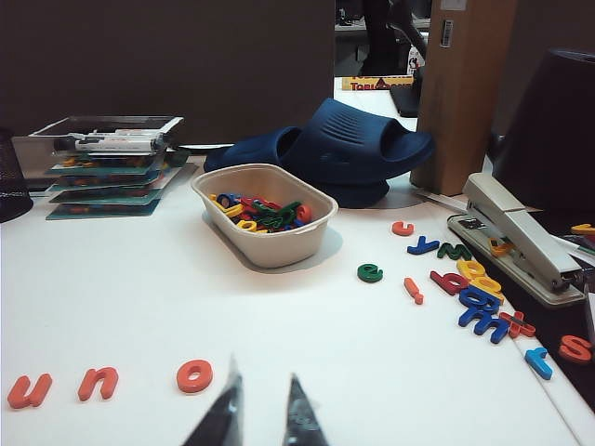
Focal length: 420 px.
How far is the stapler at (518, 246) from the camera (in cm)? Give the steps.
Real size ≈ 5.2 cm
Endpoints: (500, 269), (537, 224)
Size in the image = √((537 - 500)² + (269 - 224)²) = 58 px
Distance = focal length · real size / size in the image = 420 · 5.2 / 58 = 37.7 cm
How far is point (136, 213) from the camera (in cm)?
53.5
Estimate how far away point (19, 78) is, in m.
0.64
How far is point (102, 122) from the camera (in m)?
0.63
